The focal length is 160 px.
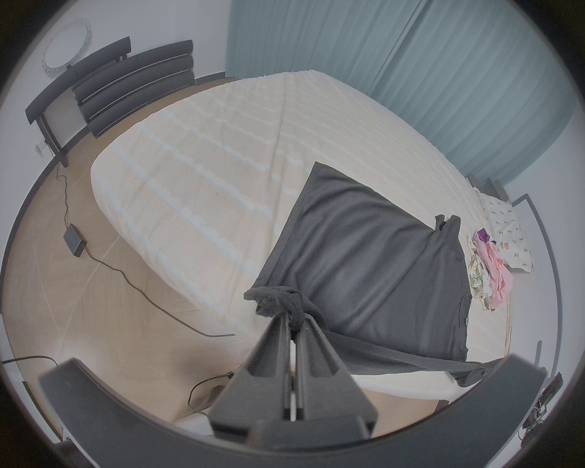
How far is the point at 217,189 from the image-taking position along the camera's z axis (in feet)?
0.81

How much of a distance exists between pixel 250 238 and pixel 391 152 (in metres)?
0.58

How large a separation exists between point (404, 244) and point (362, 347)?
0.758 feet

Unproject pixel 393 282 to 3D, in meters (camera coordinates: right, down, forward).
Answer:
(0.186, 0.089, 0.253)

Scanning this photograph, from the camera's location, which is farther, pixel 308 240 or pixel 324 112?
pixel 324 112

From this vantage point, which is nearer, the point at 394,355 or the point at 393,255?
the point at 394,355

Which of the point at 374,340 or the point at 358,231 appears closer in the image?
the point at 374,340

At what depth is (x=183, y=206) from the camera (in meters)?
0.22

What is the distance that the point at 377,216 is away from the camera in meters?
0.31

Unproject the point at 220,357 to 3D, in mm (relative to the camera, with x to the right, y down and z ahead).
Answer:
(-266, 460, 468)

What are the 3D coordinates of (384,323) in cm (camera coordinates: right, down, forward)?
(15.3, 14.6, 21.7)

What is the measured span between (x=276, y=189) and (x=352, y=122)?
483 millimetres

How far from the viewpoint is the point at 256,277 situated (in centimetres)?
20.7

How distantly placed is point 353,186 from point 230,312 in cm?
31.7

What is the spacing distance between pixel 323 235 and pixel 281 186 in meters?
0.12

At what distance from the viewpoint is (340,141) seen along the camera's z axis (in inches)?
15.93

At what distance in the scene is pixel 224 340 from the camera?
495 mm

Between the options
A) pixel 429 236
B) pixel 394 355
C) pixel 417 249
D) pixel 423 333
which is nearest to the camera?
pixel 394 355

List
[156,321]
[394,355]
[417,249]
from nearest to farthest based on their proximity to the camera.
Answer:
[394,355]
[417,249]
[156,321]

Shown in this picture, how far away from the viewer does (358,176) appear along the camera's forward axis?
1.160ft

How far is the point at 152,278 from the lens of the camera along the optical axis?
500 millimetres

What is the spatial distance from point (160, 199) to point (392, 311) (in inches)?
17.11

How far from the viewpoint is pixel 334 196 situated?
11.55 inches
